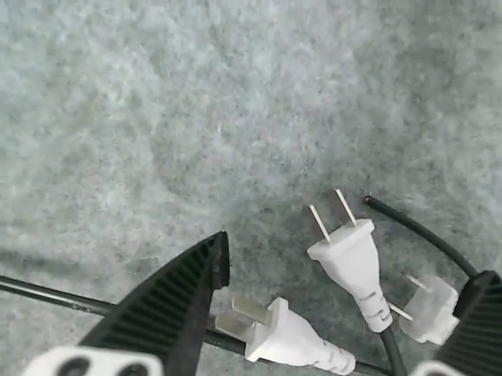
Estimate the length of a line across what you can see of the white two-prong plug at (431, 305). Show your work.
Physical size ≈ 2.5 cm
Edge pixels: (424, 342), (437, 276)
Apparent size = √((437 - 424)² + (342 - 276)²) = 67 px
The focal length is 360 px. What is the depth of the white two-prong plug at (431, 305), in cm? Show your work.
Depth = focal length · physical size / apparent size = 360 · 2.5 / 67 = 13.4 cm
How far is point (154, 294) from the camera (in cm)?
9.5
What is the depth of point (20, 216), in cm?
12.7
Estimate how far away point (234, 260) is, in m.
0.135
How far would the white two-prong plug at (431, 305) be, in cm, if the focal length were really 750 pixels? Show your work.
Depth = focal length · physical size / apparent size = 750 · 2.5 / 67 = 28.0 cm
